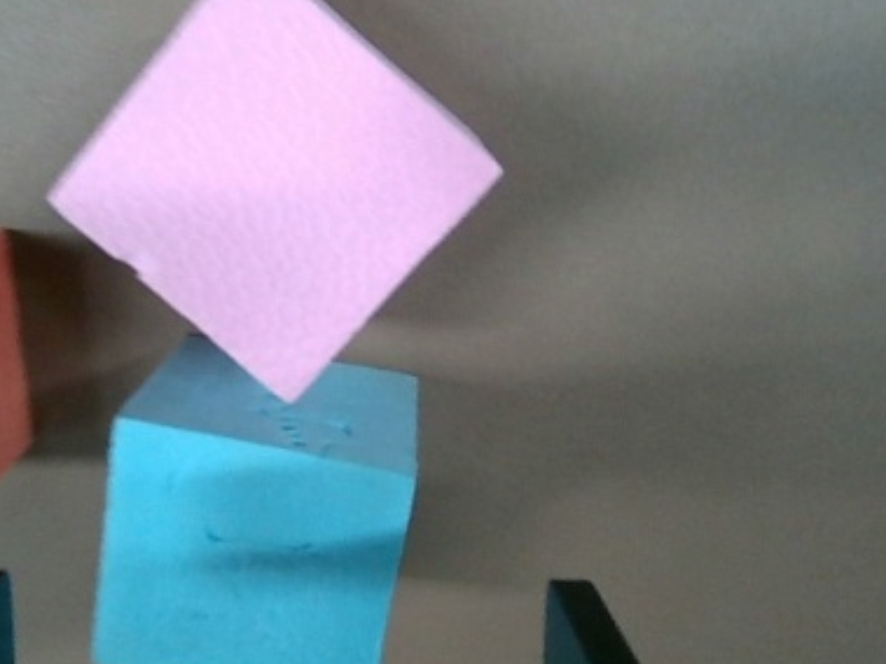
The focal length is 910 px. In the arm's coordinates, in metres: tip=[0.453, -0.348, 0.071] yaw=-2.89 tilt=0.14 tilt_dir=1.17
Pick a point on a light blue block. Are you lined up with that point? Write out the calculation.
Light blue block: pixel (260, 513)
Where the gripper would land: (295, 567)
Error right in the image ≈ -0.006 m
Error up in the image ≈ 0.012 m
Image right, in the arm's axes = (cos(yaw), sin(yaw)) = (cos(-2.89), sin(-2.89)) = (-0.969, -0.249)
Image up, in the arm's axes = (-sin(yaw), cos(yaw)) = (0.249, -0.969)
Move = error right * image right + error up * image up = -0.006 * (-0.969, -0.249) + 0.012 * (0.249, -0.969) = (0.009, -0.010) m
New position = tip + move = (0.453, -0.348) + (0.009, -0.010) = (0.462, -0.358) m
Length of the move = sqrt(0.009^2 + (-0.010)^2) = 0.013 m
Lined up (within 0.02 m)? 0.013 < 0.02, so yes
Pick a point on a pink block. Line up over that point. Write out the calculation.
Pink block: pixel (274, 174)
Where the gripper would land: (295, 567)
Error right in the image ≈ -0.001 m
Error up in the image ≈ 0.081 m
Image right, in the arm's axes = (cos(yaw), sin(yaw)) = (cos(-2.89), sin(-2.89)) = (-0.969, -0.249)
Image up, in the arm's axes = (-sin(yaw), cos(yaw)) = (0.249, -0.969)
Move = error right * image right + error up * image up = -0.001 * (-0.969, -0.249) + 0.081 * (0.249, -0.969) = (0.021, -0.078) m
New position = tip + move = (0.453, -0.348) + (0.021, -0.078) = (0.474, -0.426) m
Length of the move = sqrt(0.021^2 + (-0.078)^2) = 0.081 m
Lined up before the move (within 0.02 m)? 0.081 >= 0.02, so no
